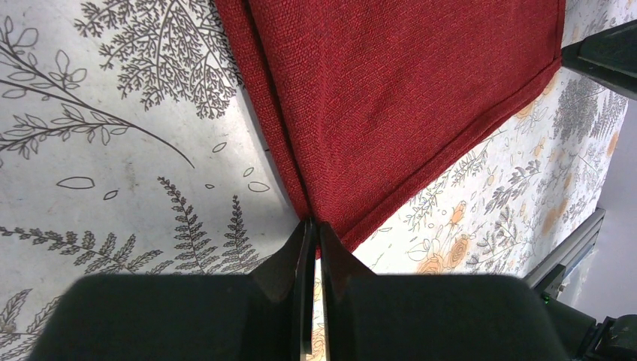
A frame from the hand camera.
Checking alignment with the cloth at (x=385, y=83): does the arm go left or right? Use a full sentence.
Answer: For alignment with the cloth at (x=385, y=83), the direction of travel is right.
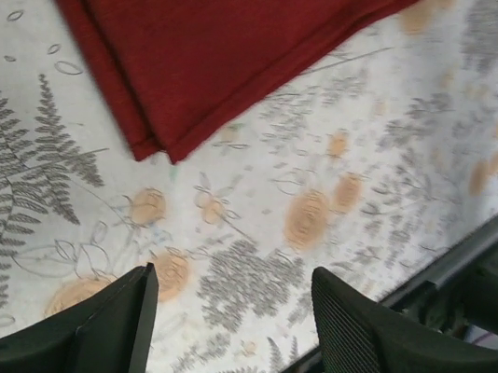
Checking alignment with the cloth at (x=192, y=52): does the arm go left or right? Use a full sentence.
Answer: For alignment with the cloth at (x=192, y=52), the direction of travel is left.
